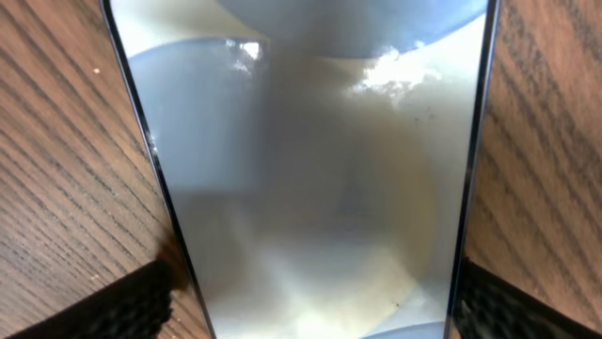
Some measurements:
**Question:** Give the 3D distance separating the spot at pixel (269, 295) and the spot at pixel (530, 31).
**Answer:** 3.8 inches.

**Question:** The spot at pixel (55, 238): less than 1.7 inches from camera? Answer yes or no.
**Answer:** No.

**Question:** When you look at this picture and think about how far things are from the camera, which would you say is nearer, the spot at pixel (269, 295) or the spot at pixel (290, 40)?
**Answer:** The spot at pixel (290, 40).

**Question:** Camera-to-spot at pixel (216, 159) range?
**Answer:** 3.1 inches.

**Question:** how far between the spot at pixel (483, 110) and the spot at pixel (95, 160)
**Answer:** 3.9 inches.

